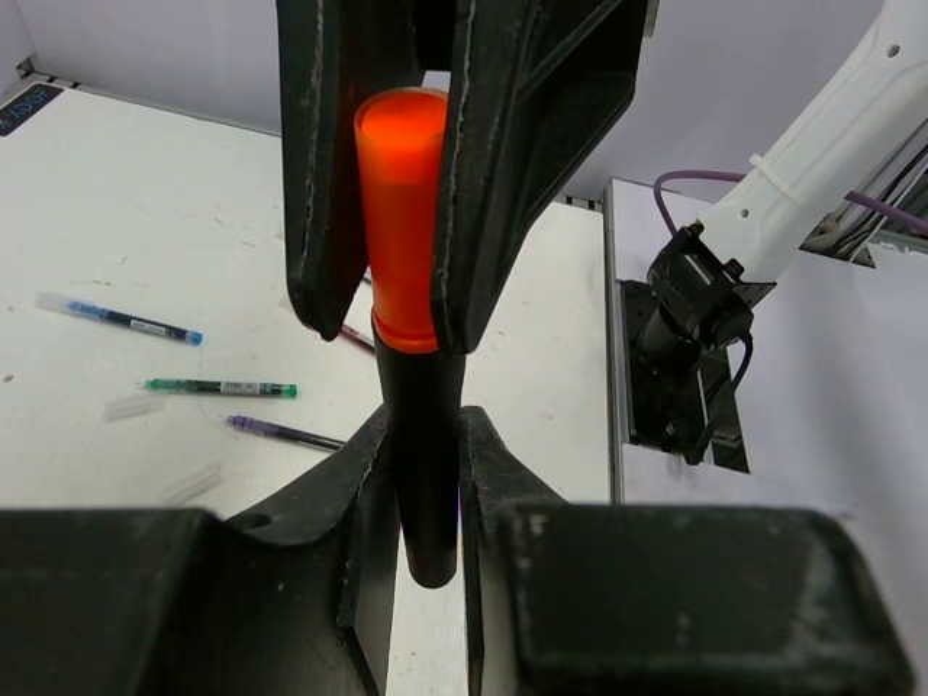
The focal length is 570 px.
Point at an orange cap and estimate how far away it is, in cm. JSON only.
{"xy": [400, 122], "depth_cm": 7.7}
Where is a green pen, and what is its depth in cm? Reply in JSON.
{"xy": [160, 384], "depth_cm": 44.8}
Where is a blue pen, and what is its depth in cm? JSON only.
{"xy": [47, 300], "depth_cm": 48.2}
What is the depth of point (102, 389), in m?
0.441
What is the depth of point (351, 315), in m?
0.532
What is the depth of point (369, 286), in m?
0.556
